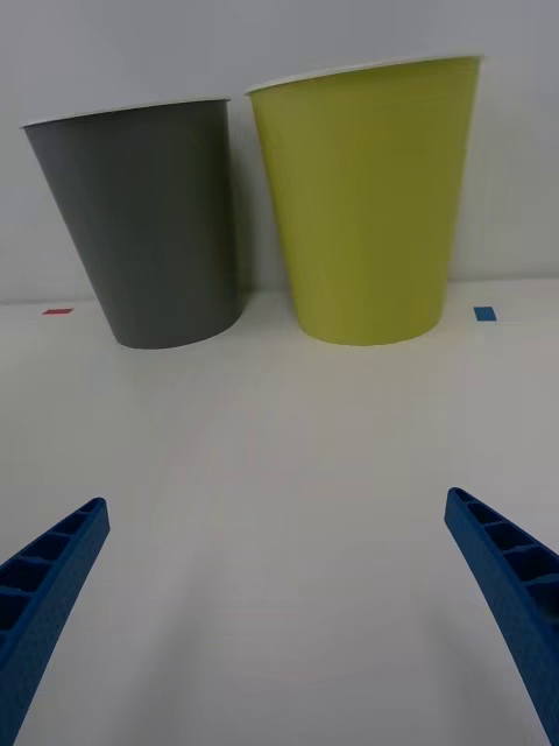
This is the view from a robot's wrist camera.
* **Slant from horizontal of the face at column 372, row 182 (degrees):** 83
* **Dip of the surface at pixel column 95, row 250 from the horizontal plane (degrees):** 81
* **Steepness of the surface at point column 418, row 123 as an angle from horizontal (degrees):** 81
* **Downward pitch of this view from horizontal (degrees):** 29
